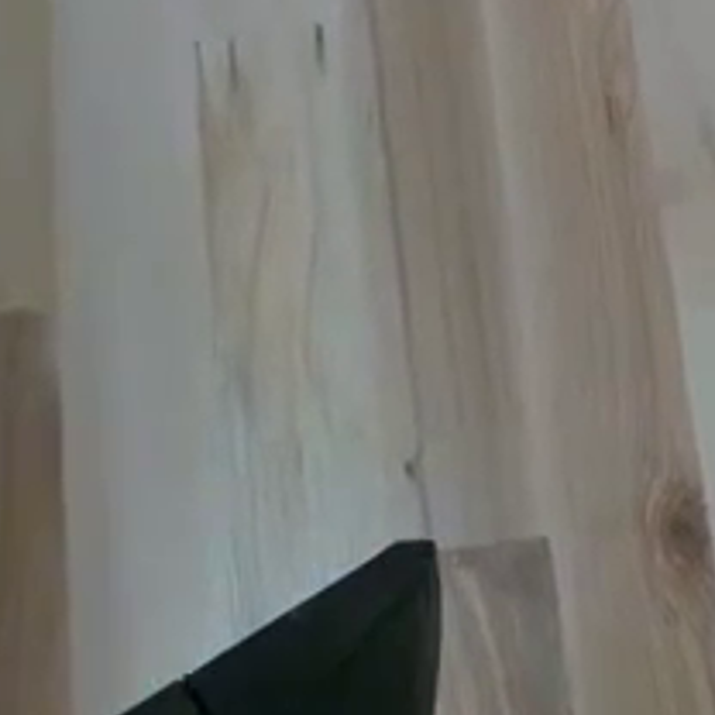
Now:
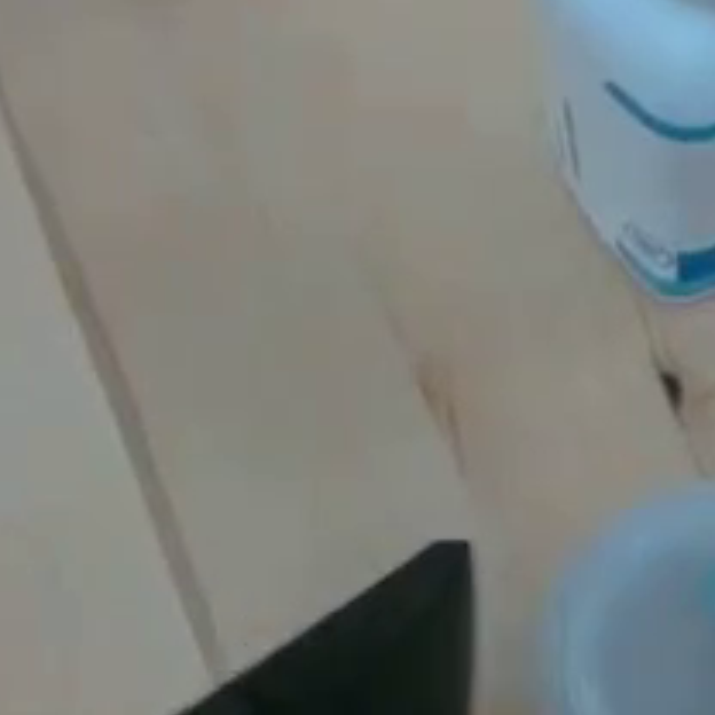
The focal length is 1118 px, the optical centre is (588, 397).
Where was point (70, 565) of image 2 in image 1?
out of view
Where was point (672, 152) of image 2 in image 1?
out of view
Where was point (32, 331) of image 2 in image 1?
out of view
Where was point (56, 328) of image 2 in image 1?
out of view
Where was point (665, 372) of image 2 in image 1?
out of view
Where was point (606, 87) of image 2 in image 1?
out of view
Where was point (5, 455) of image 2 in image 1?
out of view
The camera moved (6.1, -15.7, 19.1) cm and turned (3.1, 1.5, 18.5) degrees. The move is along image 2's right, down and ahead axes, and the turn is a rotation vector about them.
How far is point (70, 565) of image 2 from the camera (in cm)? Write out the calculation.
Match in image 1: out of view, so can't triangulate
Estimated depth ≈ 16.3 cm
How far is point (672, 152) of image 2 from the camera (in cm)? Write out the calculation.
Match in image 1: out of view, so can't triangulate
Estimated depth ≈ 12.0 cm
